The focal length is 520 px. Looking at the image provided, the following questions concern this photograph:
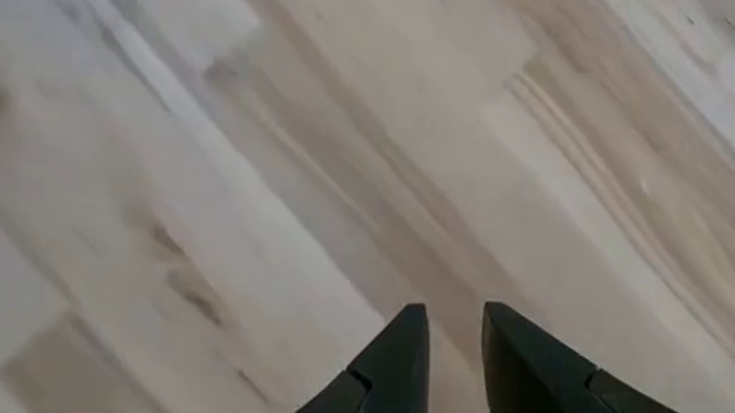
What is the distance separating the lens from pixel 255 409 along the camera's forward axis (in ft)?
0.674

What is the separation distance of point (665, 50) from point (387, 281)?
15.8 cm

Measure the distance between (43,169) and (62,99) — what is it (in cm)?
3.1

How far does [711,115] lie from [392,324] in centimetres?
19.8

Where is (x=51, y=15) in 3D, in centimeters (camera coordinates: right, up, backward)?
(-13.4, 8.1, -23.5)

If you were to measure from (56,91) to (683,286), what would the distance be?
0.276 meters

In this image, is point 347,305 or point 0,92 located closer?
point 347,305

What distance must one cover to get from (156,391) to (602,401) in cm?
19.3

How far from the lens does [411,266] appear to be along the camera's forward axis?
0.211m

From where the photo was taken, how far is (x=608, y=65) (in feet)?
0.718

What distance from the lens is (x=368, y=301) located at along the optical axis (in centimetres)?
21.0

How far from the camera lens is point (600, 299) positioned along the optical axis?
0.670 feet

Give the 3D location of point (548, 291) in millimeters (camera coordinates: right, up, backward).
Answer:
(75, -35, -206)

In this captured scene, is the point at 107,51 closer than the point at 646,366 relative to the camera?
No

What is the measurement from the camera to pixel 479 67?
0.728 ft

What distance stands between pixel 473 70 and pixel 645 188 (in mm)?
89

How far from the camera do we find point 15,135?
0.747 feet

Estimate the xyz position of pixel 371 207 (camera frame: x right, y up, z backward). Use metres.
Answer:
(0.002, -0.001, -0.215)

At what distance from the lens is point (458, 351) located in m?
0.204

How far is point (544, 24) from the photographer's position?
223 millimetres
